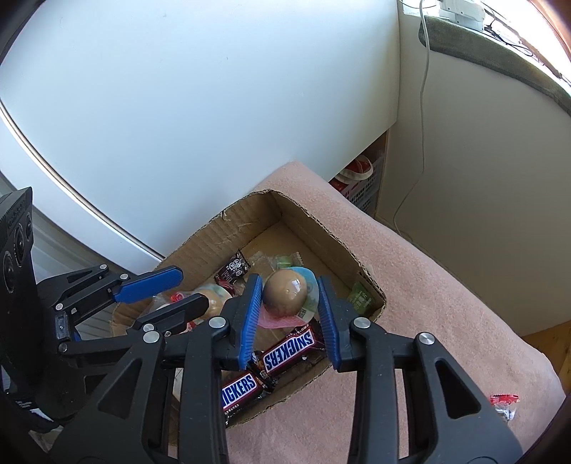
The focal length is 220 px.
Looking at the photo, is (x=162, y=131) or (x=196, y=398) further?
(x=162, y=131)

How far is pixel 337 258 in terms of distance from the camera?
0.20 m

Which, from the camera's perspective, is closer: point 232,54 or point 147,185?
point 232,54

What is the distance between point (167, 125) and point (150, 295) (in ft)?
0.53

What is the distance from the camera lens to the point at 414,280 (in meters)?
0.19

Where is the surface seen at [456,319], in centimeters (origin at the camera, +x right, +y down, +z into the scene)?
(17.4, 9.6, 15.9)

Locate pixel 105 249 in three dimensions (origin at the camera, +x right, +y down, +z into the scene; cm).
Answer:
(-21.2, 2.8, 19.2)

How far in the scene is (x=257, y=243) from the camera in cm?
25.5

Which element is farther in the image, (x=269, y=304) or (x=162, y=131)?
(x=162, y=131)

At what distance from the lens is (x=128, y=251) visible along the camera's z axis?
22.0 centimetres

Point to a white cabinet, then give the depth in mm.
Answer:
(178, 107), 179 mm

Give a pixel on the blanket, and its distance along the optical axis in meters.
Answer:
(446, 307), 0.170 meters

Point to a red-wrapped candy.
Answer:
(503, 402)

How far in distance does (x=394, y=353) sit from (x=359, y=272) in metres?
0.10

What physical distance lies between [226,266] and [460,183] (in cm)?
57.1

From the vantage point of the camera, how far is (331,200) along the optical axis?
0.893 ft

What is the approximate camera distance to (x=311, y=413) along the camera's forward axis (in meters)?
0.15

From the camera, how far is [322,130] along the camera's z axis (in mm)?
346

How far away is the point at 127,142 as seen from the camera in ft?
0.53

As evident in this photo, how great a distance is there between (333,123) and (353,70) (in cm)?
10.8
